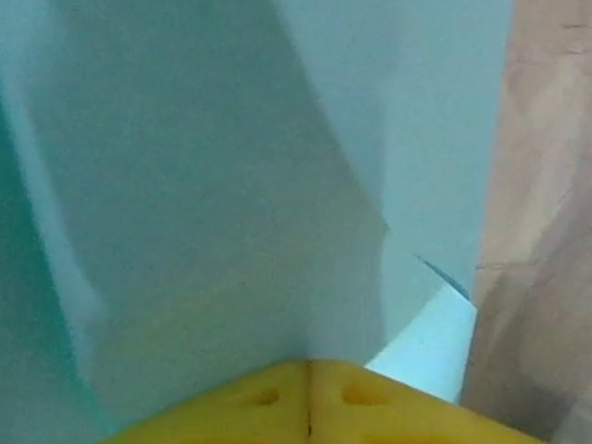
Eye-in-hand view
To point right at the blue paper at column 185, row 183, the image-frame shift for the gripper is up.
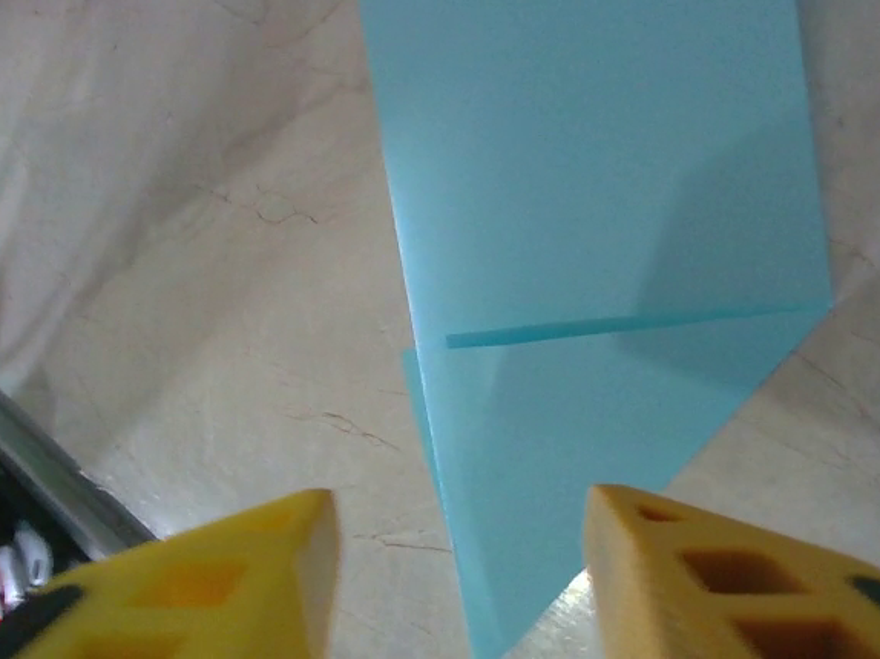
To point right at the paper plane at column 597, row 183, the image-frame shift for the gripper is up.
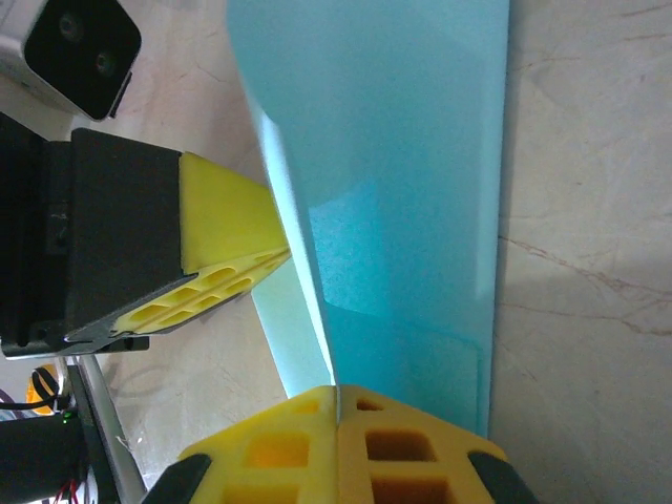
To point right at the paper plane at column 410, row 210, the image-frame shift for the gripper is up.
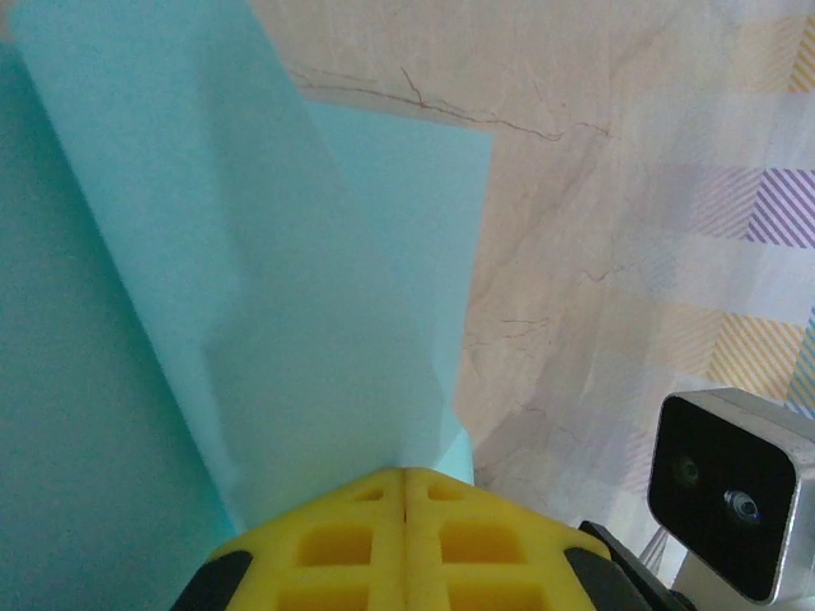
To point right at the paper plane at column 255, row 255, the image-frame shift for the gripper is up.
